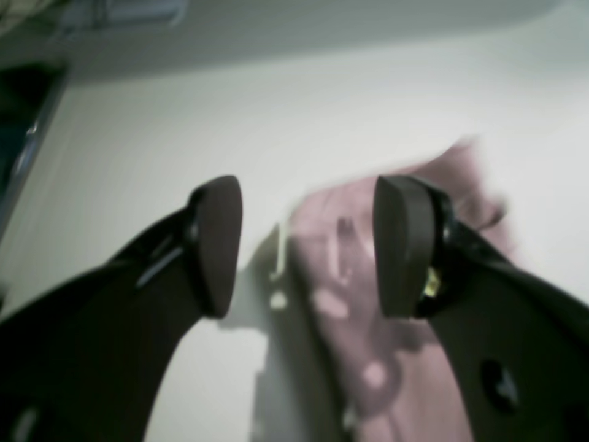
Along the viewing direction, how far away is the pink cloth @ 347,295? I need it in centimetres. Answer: approx. 28.0 cm
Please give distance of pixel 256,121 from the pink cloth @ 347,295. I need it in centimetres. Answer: approx. 23.2 cm
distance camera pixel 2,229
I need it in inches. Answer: approx. 17.3 in
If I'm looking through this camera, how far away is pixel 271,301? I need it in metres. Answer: approx. 0.302 m
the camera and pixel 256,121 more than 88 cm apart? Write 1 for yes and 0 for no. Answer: 0
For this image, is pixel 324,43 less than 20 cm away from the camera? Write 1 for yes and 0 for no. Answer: 0
